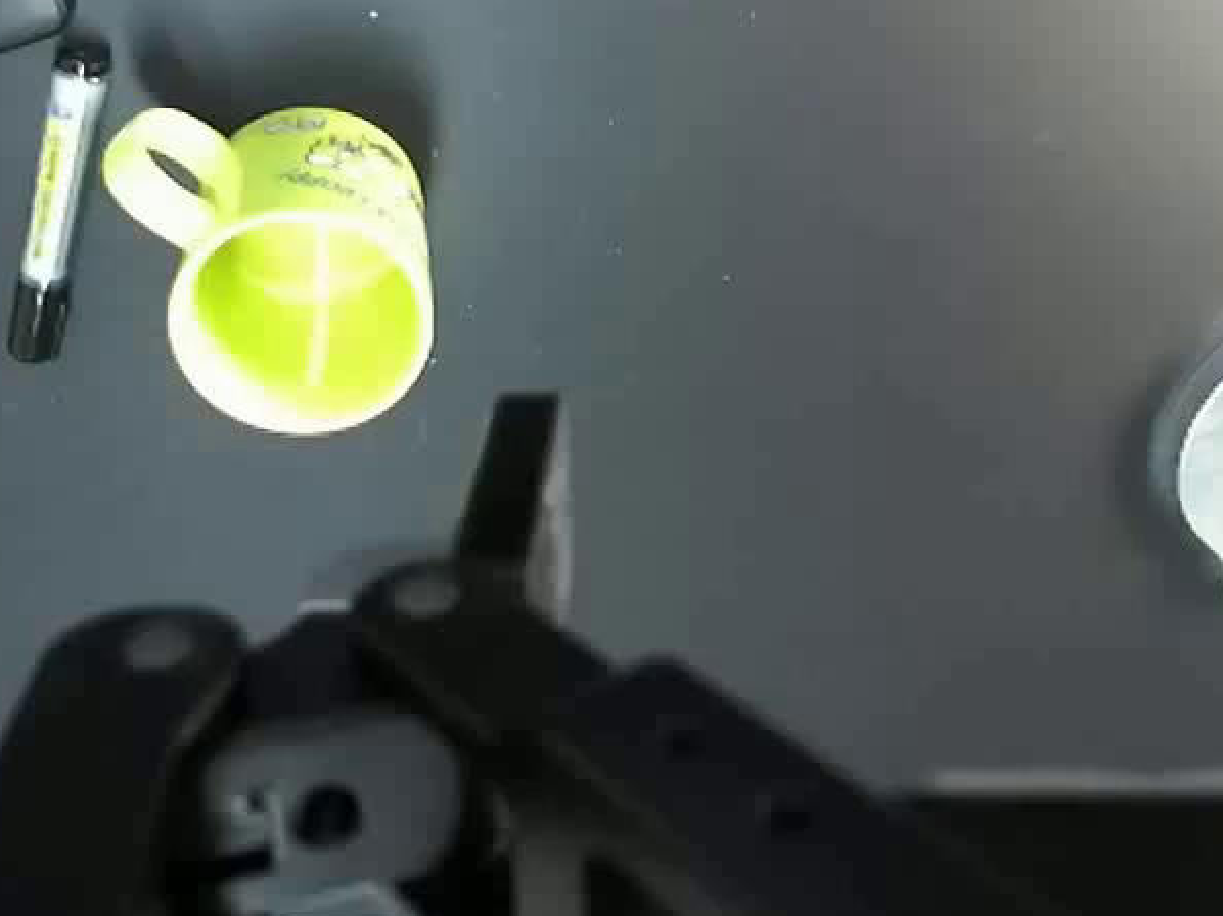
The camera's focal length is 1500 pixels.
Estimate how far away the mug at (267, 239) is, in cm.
55.4
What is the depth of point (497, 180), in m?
0.600
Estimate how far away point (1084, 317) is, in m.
0.688
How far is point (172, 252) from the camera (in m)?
0.588
